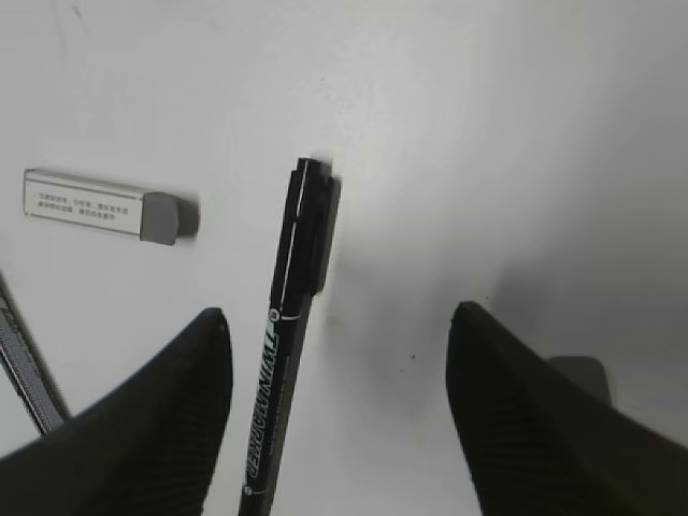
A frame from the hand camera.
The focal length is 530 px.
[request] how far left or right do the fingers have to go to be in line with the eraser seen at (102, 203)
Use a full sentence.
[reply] For the fingers to line up with the eraser seen at (102, 203), the hand should shift 2.9 inches to the left.
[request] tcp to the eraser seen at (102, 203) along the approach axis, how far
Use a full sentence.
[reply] For the fingertips to be even with the eraser seen at (102, 203), the arm must advance 2.3 inches.
